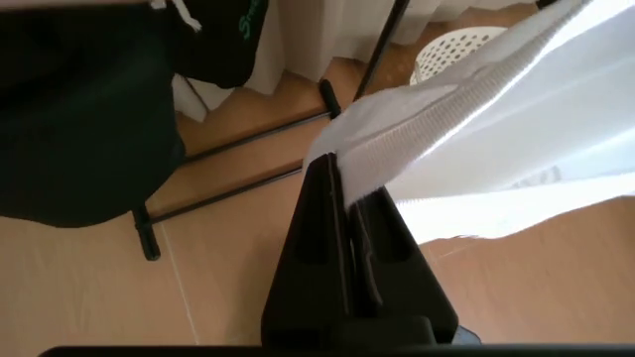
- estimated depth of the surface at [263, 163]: 45 inches.
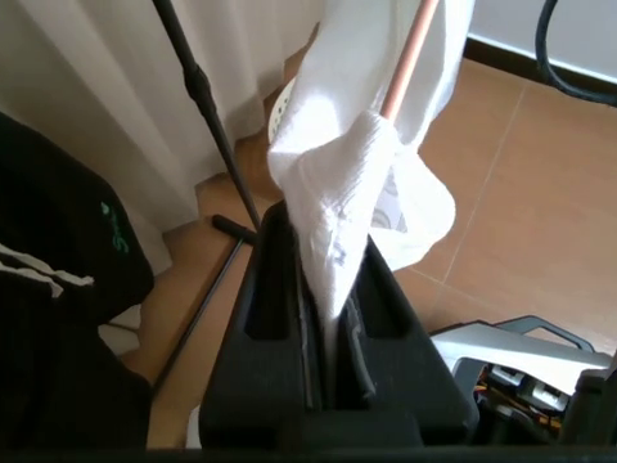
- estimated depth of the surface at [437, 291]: 50 inches.
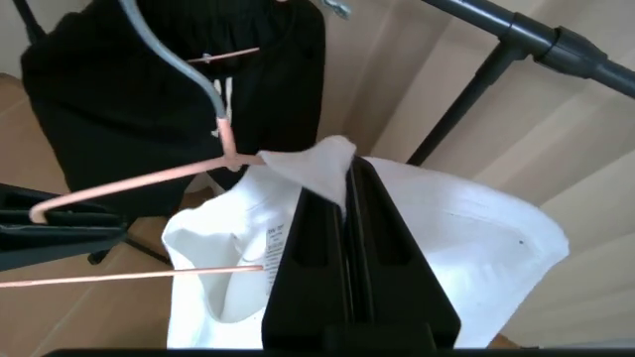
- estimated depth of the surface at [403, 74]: 25 inches.
